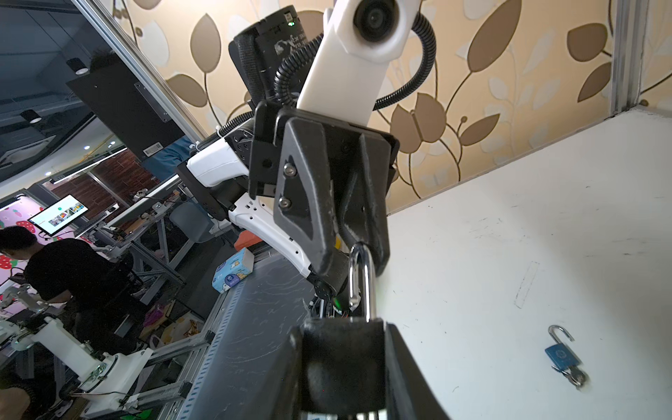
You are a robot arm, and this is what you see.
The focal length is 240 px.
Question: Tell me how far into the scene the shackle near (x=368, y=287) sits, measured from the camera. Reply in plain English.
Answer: Relative to the camera, the shackle near (x=368, y=287) sits at a depth of 0.098m.

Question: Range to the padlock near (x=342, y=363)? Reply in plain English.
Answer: The distance from the camera to the padlock near (x=342, y=363) is 0.086m.

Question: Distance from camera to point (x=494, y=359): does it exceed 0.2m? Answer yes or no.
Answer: yes

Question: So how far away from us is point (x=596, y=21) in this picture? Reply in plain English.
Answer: The distance from the camera to point (x=596, y=21) comes out to 0.526m.

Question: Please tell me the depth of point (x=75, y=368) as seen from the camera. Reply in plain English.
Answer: The depth at point (x=75, y=368) is 0.647m.

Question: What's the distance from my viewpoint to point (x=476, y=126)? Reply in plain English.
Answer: From where the picture was taken, point (x=476, y=126) is about 0.649m away.

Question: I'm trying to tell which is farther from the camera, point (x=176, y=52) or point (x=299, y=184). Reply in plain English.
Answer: Ranking point (x=176, y=52) and point (x=299, y=184) by depth, the farther comes out as point (x=176, y=52).

